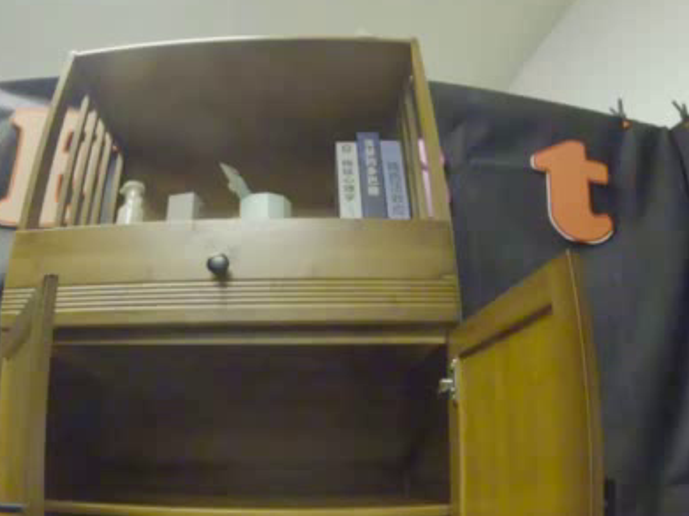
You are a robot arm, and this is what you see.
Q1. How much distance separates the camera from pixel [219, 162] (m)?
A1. 1.156

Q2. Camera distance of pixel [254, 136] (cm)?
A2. 110.3

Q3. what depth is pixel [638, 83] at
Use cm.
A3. 172.0

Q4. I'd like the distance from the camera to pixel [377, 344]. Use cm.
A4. 64.0

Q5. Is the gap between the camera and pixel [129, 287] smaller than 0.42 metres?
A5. No

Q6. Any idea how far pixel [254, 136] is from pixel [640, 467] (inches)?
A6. 42.1

